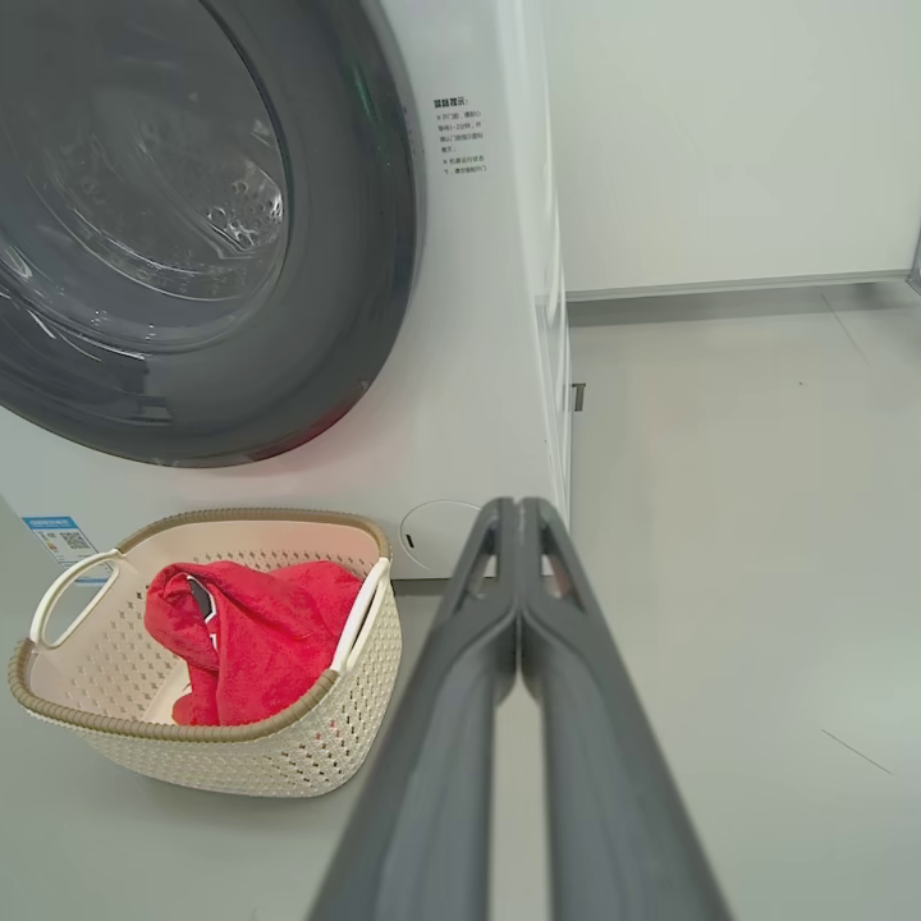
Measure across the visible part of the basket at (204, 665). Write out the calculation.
Real span ≈ 24.2 cm
Opposite edges: (195, 787), (216, 510)
Span in the image = √((216 − 195)² + (787 − 510)²) = 278 px
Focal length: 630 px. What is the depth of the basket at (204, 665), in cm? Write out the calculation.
Distance from the camera = focal length × real span ÷ span in the image = 630 × 24.2 ÷ 278 = 54.8 cm
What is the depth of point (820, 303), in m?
1.073
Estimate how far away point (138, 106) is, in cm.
43.5
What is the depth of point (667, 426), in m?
0.854
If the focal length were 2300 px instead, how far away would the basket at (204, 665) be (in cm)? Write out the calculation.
Distance from the camera = focal length × real span ÷ span in the image = 2300 × 24.2 ÷ 278 = 200.2 cm
